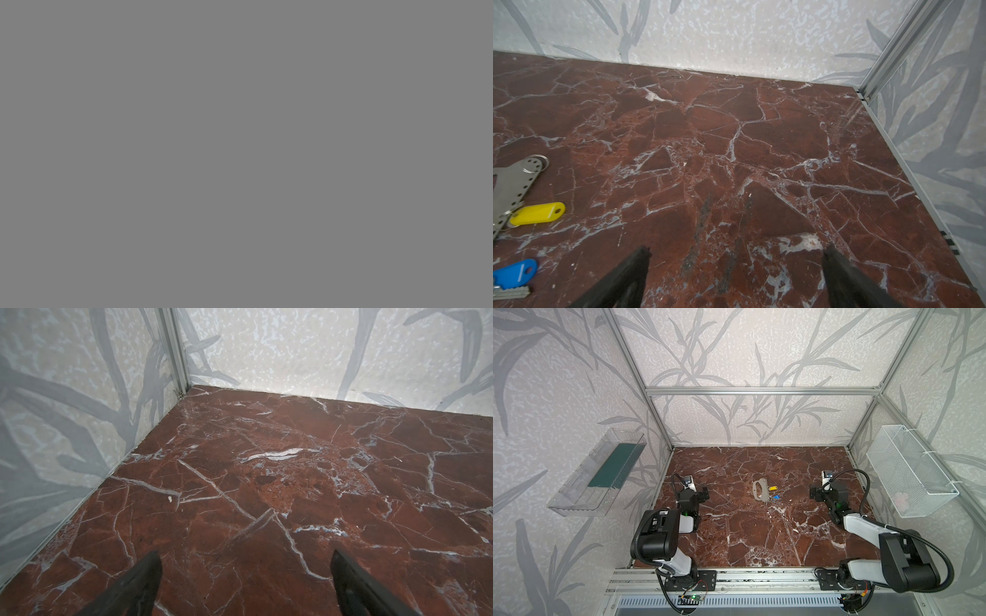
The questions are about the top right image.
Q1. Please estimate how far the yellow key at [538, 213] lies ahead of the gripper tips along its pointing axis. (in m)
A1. 0.088 metres ahead.

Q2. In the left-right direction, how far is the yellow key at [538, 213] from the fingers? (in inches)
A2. Should be 8.6 inches left.

